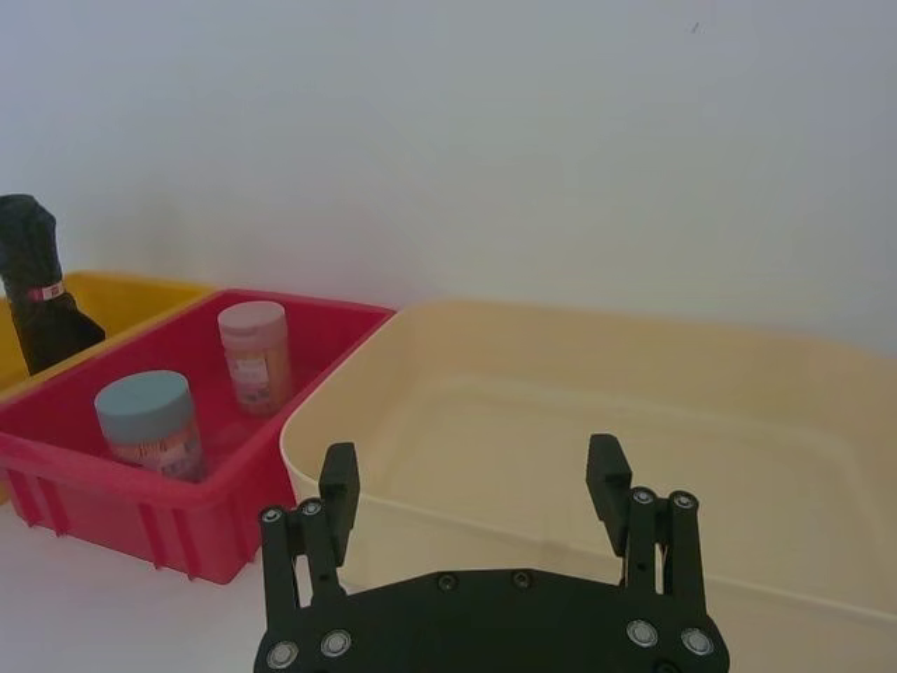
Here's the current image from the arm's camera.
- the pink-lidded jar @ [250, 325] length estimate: 0.090 metres.
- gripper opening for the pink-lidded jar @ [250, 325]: 0.045 metres.
